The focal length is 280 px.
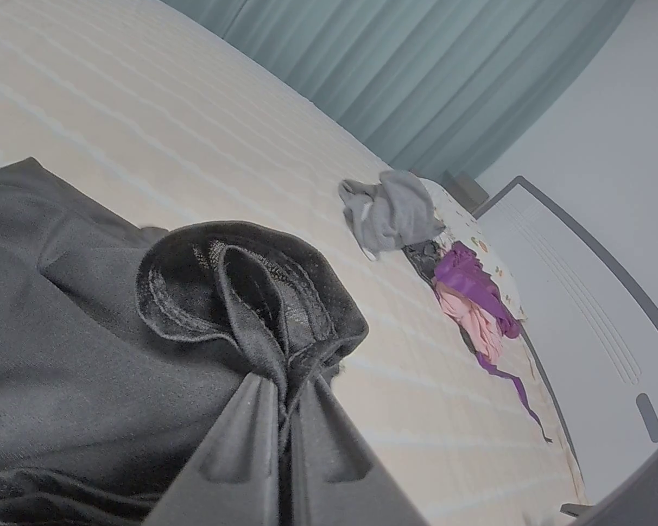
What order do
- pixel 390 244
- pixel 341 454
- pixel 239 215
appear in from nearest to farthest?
pixel 341 454
pixel 239 215
pixel 390 244

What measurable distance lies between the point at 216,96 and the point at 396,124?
4.206 ft

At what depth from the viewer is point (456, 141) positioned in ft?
5.126

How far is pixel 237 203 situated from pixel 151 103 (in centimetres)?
20.4

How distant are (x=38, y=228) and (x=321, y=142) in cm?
71.6

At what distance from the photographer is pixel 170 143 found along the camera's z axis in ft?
0.931

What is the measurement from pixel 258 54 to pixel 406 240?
1.349 metres

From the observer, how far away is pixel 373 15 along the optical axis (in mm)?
1112

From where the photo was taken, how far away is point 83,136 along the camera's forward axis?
19.3cm

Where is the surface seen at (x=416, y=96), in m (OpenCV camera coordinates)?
(0.514, -0.902, 1.390)

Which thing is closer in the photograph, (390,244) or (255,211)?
(255,211)

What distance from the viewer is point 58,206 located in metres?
0.127

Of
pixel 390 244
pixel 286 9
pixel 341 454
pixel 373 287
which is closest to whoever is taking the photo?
pixel 341 454

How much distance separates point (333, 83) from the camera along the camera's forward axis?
1.341 meters

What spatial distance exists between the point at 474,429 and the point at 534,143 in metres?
1.686

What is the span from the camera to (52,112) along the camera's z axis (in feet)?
0.570

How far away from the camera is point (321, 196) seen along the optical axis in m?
0.491

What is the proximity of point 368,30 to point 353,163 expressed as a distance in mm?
952

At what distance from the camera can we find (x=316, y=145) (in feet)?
2.238

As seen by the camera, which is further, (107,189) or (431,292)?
(431,292)

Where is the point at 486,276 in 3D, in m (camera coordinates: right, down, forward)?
(0.355, 0.035, 0.606)

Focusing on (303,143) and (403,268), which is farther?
(303,143)

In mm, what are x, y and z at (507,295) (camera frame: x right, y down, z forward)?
(651, 128, 959)
